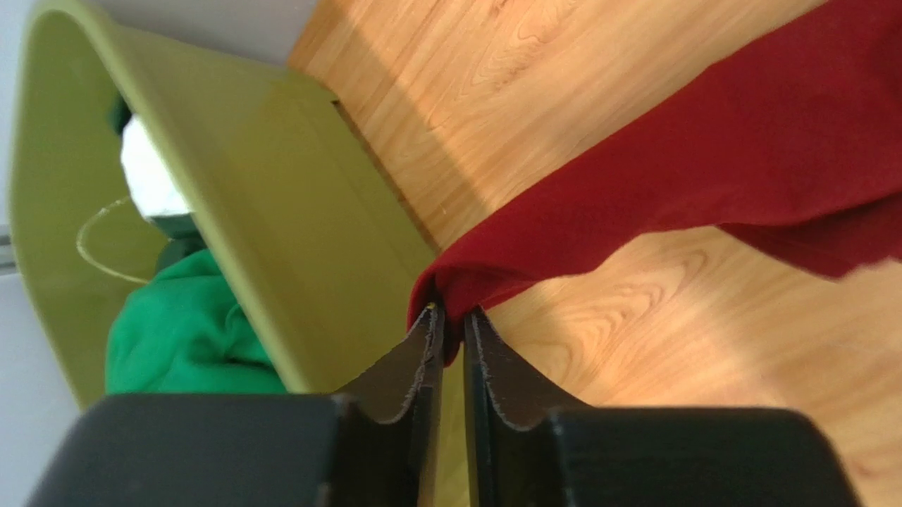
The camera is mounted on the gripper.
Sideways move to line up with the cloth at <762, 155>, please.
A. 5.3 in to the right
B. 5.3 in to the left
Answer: A
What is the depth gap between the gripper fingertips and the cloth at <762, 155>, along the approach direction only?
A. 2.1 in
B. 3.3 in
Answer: B
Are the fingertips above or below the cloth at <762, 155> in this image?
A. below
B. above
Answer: A
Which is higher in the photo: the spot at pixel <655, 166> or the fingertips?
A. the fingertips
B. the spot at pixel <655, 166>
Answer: B
